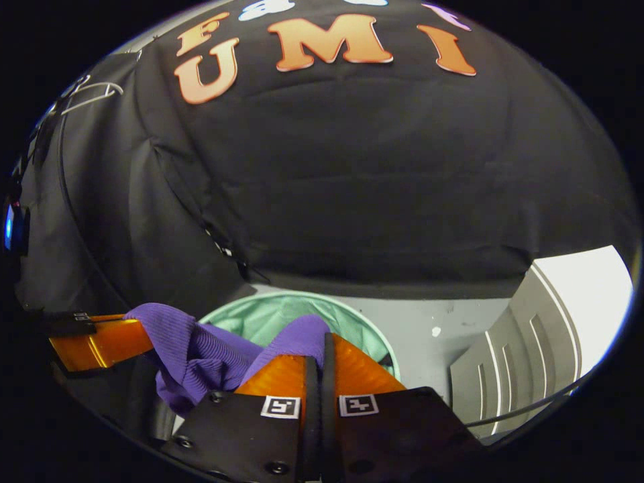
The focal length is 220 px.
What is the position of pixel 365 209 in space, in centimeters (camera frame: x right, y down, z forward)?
(15.8, -13.0, 75.4)

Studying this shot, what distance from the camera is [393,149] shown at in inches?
23.58

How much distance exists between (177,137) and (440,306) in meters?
1.484

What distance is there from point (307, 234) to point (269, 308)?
0.475 metres

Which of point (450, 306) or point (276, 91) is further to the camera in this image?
point (450, 306)

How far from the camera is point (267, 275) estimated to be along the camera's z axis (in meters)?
1.054

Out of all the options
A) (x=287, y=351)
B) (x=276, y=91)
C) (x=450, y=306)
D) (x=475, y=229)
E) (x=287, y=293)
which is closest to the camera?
(x=287, y=351)

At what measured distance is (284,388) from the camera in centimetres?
7.6

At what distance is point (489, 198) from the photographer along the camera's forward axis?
64.1 centimetres

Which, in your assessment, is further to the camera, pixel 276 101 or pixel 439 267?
pixel 439 267

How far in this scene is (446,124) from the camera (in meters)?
0.506

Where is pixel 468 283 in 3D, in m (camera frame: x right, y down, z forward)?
(0.786, 0.247, 0.938)

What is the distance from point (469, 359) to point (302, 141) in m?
0.919

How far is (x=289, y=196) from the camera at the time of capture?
760mm

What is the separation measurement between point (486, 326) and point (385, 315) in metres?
0.540

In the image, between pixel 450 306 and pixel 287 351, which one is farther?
pixel 450 306

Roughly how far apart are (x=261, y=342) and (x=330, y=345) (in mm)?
397

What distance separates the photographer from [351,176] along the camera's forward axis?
68.2 cm

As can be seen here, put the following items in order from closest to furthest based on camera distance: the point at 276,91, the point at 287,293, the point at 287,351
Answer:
1. the point at 287,351
2. the point at 287,293
3. the point at 276,91

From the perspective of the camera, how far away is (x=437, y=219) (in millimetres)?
738

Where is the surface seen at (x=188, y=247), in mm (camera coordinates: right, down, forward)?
(-569, 24, 790)

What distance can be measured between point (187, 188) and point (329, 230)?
0.661 metres

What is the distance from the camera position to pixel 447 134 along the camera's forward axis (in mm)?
528
